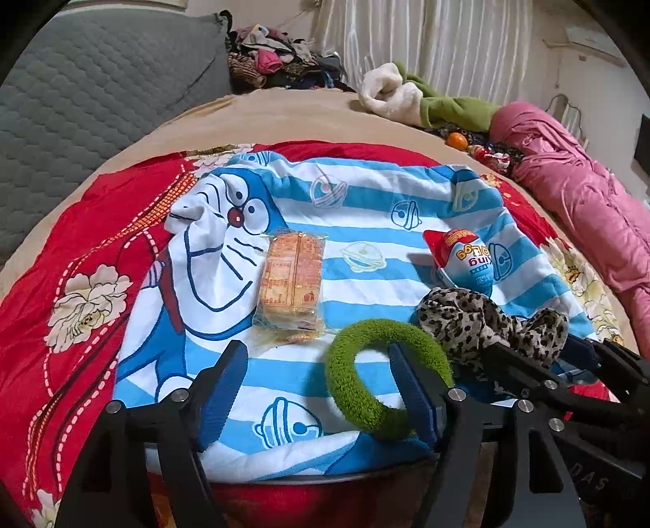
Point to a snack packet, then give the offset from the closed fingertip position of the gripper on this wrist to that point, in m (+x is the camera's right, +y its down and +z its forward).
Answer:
(293, 284), offset (-0.017, -0.031, 0.025)

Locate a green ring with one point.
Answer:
(388,378)

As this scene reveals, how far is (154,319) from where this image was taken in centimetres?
11.3

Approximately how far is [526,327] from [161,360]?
0.703ft

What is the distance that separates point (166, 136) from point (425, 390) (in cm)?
71.2

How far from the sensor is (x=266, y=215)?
23.0 centimetres

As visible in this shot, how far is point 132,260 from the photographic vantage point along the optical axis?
17.9cm

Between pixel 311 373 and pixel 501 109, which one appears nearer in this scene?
pixel 311 373

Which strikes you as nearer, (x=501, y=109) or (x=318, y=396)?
(x=318, y=396)

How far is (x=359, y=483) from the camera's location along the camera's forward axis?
8.7 centimetres

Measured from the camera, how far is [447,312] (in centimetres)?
15.0

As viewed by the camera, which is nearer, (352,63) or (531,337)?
(531,337)

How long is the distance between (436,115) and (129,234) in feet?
2.763

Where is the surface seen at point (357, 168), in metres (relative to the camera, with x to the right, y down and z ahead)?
(0.036, -0.110, 0.232)

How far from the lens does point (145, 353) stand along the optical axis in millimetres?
103

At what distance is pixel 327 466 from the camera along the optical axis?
0.283ft

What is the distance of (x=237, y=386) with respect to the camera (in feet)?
0.319

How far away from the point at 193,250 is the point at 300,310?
0.077 metres

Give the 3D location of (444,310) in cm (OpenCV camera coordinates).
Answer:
(8.2, 2.2, 15.2)
